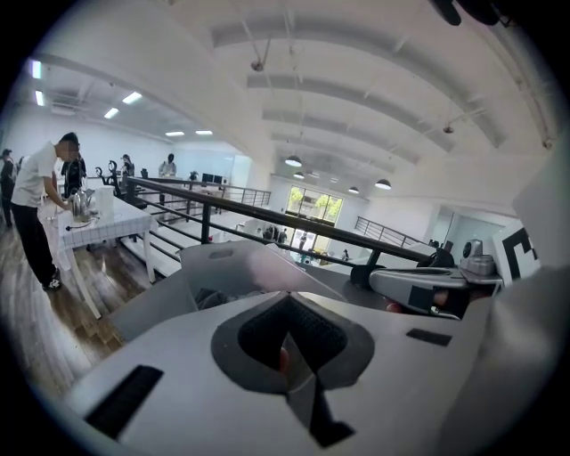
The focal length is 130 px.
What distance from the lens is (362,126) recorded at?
309.2 centimetres

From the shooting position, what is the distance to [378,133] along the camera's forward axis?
9.969 ft

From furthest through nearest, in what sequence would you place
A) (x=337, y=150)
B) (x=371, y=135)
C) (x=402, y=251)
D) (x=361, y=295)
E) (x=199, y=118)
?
(x=337, y=150) > (x=371, y=135) > (x=199, y=118) > (x=402, y=251) > (x=361, y=295)

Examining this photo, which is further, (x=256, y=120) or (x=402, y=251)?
(x=256, y=120)

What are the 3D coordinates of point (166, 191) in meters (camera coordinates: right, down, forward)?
(-1.158, -0.325, 1.024)

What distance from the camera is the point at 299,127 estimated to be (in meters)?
3.978

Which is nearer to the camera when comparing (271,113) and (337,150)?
(271,113)

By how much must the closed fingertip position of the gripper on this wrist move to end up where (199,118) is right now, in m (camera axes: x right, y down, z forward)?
(-1.585, -1.991, 1.688)

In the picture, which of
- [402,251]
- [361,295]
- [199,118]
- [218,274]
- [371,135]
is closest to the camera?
[218,274]

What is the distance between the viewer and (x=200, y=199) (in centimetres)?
98.8

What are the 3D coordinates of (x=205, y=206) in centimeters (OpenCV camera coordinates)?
(-66.4, -15.9, 100.4)

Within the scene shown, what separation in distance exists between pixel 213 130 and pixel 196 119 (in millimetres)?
564

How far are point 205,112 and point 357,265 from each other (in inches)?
129.53

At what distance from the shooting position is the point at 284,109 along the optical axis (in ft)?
10.785

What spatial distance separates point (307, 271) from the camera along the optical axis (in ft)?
2.631

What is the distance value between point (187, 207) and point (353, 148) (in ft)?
18.163

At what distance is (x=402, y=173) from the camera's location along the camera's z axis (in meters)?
4.268

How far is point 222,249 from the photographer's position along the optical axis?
37.9 cm

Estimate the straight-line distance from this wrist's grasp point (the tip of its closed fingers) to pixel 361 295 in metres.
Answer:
0.767

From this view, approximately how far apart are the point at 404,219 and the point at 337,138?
12.700 ft

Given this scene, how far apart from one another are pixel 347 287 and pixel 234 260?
671 mm

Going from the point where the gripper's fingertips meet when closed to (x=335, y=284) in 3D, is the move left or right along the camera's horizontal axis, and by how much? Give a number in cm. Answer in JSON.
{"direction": "right", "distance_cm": 28.0}

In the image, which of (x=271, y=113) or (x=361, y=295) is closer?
(x=361, y=295)

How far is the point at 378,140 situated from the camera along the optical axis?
11.057 ft

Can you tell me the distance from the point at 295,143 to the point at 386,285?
19.839ft

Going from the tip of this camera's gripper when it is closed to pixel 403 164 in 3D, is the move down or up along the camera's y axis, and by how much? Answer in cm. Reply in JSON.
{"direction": "up", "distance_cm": 234.0}

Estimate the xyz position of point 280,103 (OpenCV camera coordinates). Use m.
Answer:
(-0.170, -3.464, 3.043)
